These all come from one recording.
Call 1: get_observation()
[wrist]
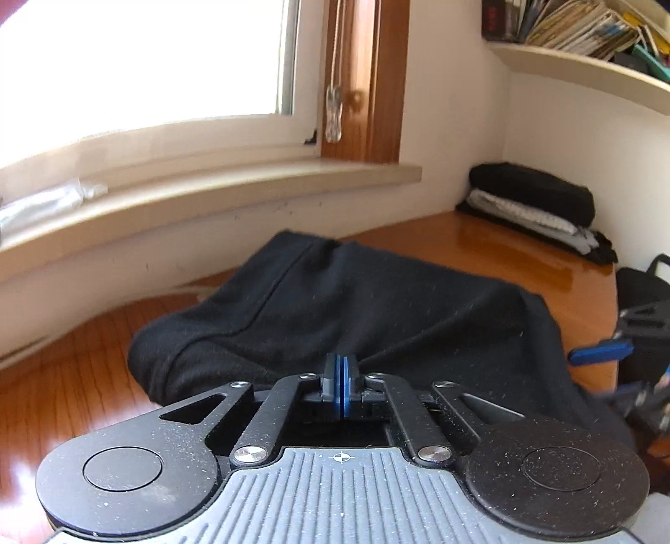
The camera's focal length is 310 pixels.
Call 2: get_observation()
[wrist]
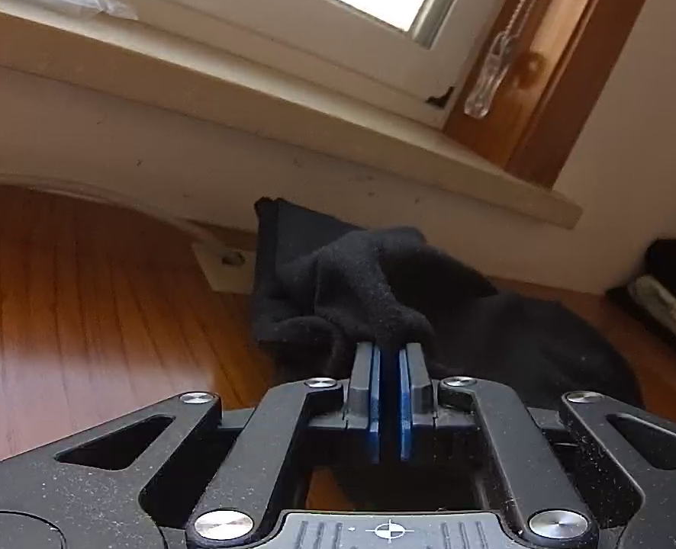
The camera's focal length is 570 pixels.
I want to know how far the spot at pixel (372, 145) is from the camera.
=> Approx. 15.9 in.
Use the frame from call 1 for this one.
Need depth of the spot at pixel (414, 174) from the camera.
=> Approx. 20.0 in.
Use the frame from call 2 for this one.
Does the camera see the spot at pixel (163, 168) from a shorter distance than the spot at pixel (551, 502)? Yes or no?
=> No.
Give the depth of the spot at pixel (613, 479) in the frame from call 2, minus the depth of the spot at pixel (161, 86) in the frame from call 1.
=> -9.3 in.
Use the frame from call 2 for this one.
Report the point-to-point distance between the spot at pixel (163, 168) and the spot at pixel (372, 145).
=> Approx. 5.9 in.
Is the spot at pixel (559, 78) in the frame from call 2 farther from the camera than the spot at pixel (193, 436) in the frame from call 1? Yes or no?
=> Yes.
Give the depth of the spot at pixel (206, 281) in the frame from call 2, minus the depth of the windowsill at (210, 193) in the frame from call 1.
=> 2.5 in.
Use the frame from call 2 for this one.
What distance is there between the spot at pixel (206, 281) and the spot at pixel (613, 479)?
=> Approx. 11.8 in.
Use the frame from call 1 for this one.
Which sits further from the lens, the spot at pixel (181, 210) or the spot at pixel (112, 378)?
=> The spot at pixel (181, 210).
